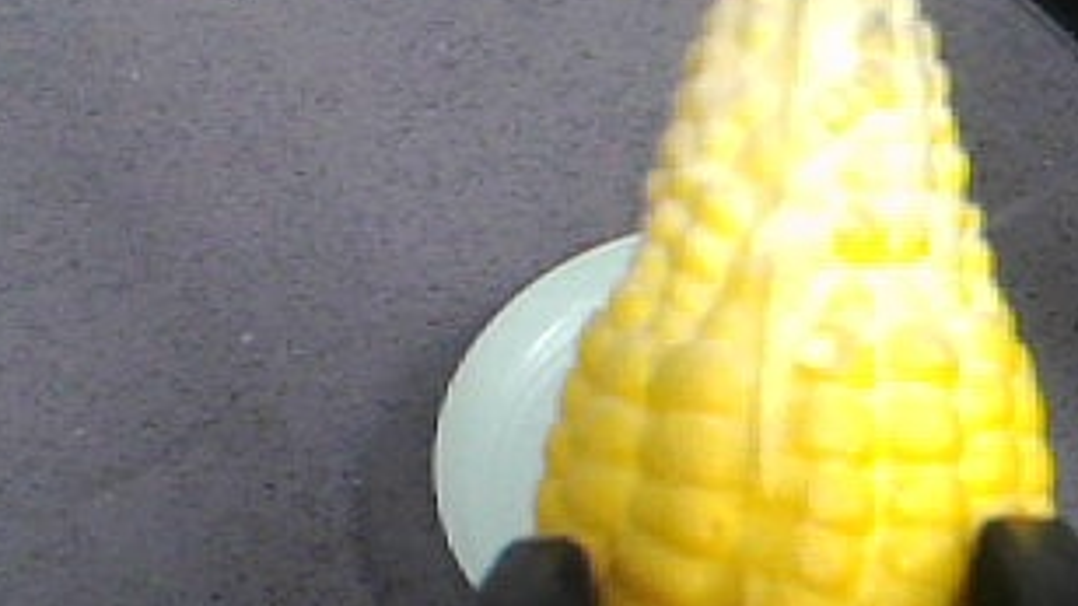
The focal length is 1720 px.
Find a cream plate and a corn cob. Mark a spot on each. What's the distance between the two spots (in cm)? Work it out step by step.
Cream plate: pixel (505, 390), depth ≈ 62.0 cm
Corn cob: pixel (799, 422), depth ≈ 11.3 cm
Gap across the image ≈ 11.2 cm
Depth gap = 62.0 - 11.3 = 50.7 cm
Distance = sqrt(gap across the image^2 + depth gap^2) = sqrt(11.2^2 + 50.7^2) = 51.9 cm
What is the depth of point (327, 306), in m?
0.669
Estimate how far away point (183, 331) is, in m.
0.660
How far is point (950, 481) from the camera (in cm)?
11.5
